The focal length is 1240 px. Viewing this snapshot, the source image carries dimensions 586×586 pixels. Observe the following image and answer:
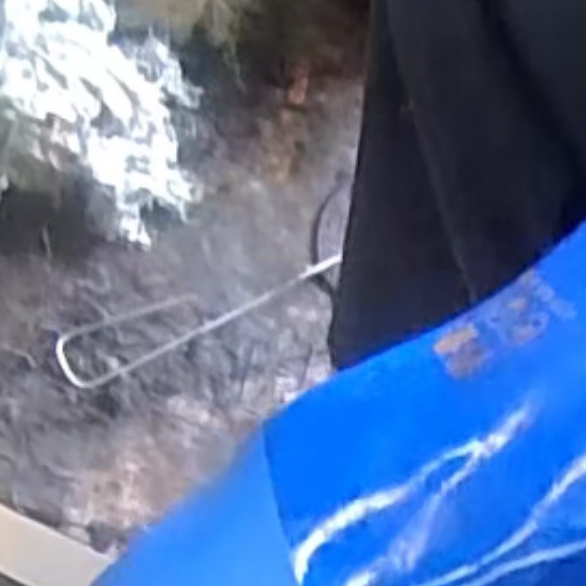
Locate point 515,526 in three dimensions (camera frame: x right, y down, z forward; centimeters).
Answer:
(4.3, 4.5, 24.3)

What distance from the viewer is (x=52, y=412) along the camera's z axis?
0.741 metres

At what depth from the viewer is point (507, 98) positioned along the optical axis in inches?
13.97

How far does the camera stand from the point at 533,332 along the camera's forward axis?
0.261m

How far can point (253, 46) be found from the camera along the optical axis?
0.849 metres

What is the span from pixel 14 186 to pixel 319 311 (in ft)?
0.683

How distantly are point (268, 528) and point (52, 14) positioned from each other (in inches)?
22.32

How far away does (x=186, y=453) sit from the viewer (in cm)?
73.6

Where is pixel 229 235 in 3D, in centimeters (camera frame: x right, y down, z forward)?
(-4.1, -3.7, 80.3)

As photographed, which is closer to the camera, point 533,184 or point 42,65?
point 533,184

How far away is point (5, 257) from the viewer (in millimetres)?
788

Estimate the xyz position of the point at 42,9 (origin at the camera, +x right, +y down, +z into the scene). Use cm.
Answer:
(-15.2, -17.1, 75.0)

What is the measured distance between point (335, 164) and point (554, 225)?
45.4 centimetres

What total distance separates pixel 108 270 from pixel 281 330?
0.116 m

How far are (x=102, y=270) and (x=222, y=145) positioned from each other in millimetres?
124

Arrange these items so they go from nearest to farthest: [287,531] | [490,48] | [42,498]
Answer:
[287,531], [490,48], [42,498]

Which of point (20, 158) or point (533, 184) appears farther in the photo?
point (20, 158)

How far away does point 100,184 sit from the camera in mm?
766

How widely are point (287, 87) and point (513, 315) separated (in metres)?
0.607

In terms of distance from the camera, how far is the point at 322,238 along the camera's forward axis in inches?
31.69

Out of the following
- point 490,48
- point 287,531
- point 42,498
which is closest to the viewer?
point 287,531

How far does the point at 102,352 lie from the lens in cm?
75.8

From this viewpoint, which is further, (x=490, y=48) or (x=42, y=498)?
(x=42, y=498)
